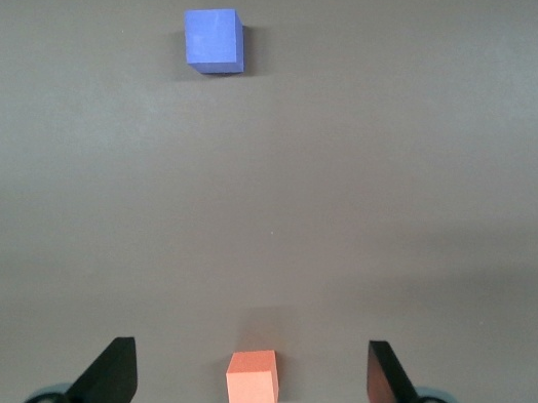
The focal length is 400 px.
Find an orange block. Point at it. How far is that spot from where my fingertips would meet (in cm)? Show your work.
Where the fingertips would meet: at (255, 348), depth ≈ 16.4 cm
Orange block: at (253, 383), depth ≈ 51.7 cm
Ahead = object depth − fingertip depth = 51.7 − 16.4 = 35.3 cm
Right of the fingertips ≈ -2.7 cm
Down from the fingertips ≈ 17.5 cm
Distance = √(ahead² + right² + down²) = √(35.3² + (-2.7)² + 17.5²) = 39.5 cm
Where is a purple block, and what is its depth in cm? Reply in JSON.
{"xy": [214, 40], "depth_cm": 46.1}
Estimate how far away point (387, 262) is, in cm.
54.6
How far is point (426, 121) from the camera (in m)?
0.520
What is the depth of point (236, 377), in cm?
51.7
